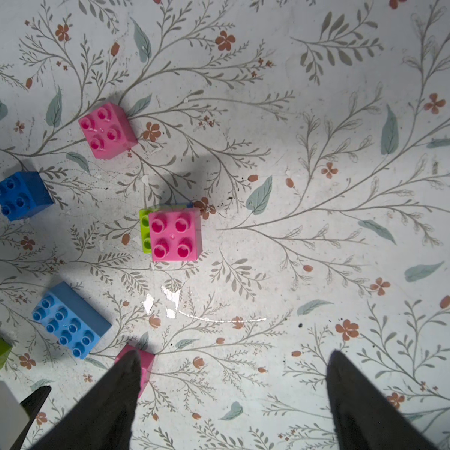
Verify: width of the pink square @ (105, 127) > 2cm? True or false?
true
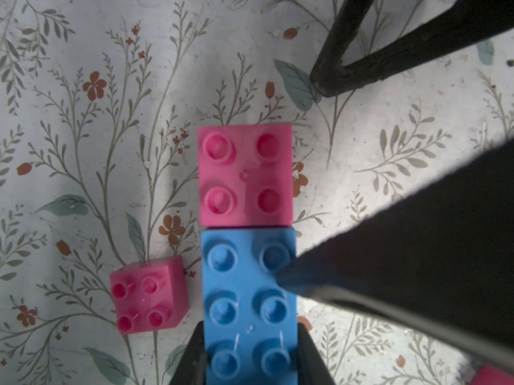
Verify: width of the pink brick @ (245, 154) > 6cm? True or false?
false
